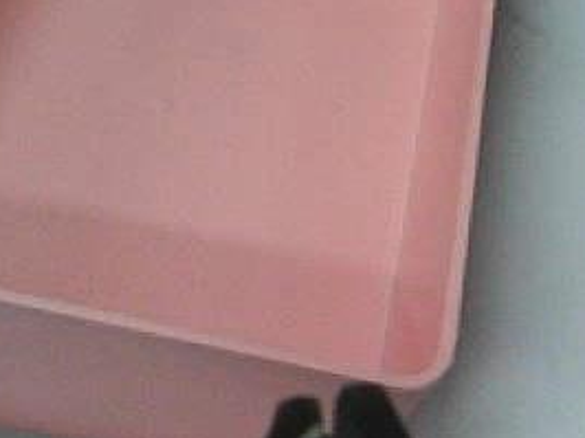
camera depth of point 152,370	30.8 centimetres
sensor-to-point 427,93 distance	48.2 centimetres
Euclidean distance point 498,414 to point 152,370	15.0 centimetres
depth difference (point 498,414 farther than point 467,183)	7.0 centimetres
